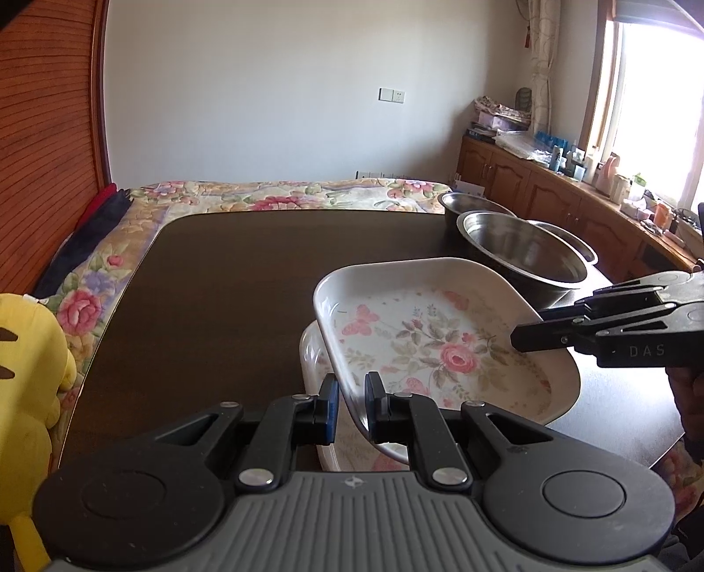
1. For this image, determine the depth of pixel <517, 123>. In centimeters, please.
Roughly 171.8 cm.
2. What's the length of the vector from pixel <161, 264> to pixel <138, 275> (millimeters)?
Roughly 31 mm.
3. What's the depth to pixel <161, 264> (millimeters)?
Roughly 329 mm.
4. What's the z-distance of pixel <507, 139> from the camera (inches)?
Roughly 65.0 in.
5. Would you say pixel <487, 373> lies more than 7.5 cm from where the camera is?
Yes.
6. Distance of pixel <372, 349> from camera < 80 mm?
No.
